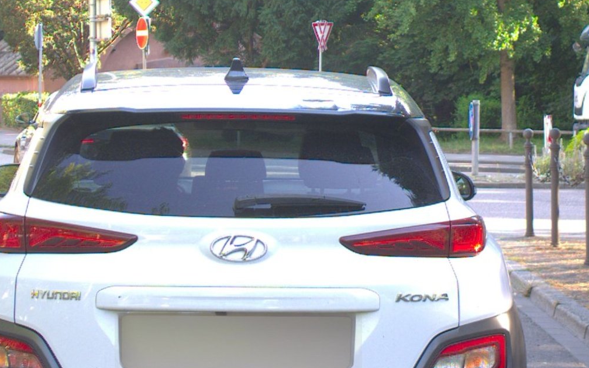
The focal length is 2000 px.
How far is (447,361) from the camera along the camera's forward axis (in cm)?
559

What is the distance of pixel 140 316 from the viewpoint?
551cm

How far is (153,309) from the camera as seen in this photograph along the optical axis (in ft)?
18.0

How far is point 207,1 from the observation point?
51.8m

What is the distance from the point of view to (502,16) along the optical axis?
49.1 m

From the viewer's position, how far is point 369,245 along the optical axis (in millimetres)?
5569

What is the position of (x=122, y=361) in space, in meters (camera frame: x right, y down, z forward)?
(-0.47, 0.48, 5.51)

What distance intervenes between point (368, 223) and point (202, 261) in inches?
18.9

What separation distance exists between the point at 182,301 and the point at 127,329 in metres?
0.17

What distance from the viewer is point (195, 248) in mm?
5355

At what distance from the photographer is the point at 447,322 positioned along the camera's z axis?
558 cm

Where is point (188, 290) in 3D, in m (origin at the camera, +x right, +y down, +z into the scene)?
(-0.29, 0.29, 5.47)

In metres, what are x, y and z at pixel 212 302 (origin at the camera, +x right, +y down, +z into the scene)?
(-0.22, 0.32, 5.47)

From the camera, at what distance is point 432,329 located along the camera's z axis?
5.56 meters

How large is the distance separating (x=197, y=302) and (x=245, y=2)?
46617mm
